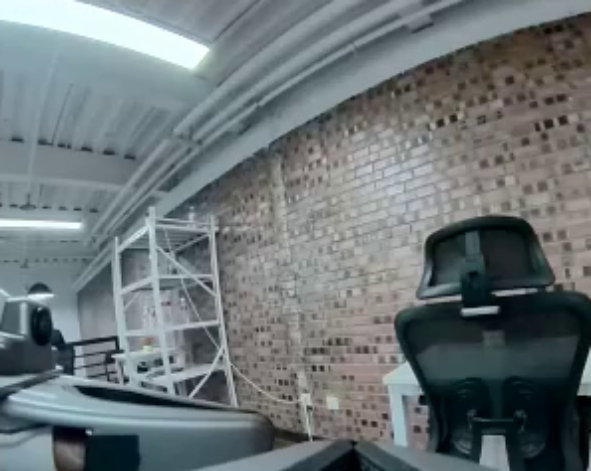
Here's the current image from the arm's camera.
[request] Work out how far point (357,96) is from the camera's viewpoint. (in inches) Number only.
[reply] 76.2
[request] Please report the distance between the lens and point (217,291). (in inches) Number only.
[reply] 106.6
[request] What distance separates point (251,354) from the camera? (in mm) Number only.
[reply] 2408
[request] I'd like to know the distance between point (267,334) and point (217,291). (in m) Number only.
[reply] 0.693
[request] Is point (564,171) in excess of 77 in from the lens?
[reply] No
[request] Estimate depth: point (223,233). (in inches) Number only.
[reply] 110.1
